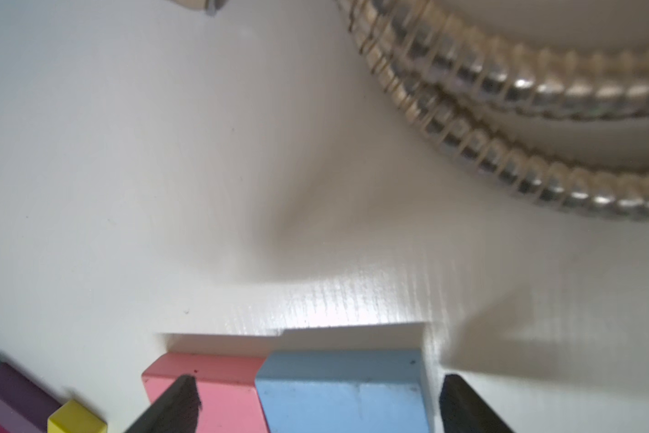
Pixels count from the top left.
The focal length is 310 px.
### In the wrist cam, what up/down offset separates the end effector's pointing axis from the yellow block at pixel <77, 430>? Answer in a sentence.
In the wrist view, the vertical jog that puts the tool tip in line with the yellow block at pixel <77, 430> is 8.9cm down.

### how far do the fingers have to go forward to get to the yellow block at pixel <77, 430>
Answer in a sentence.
The along-axis distance from the fingertips to the yellow block at pixel <77, 430> works out to 4.4cm.

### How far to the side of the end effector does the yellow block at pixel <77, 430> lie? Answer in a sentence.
The arm's lateral step to align the jaws with the yellow block at pixel <77, 430> is 13.4cm to the left.

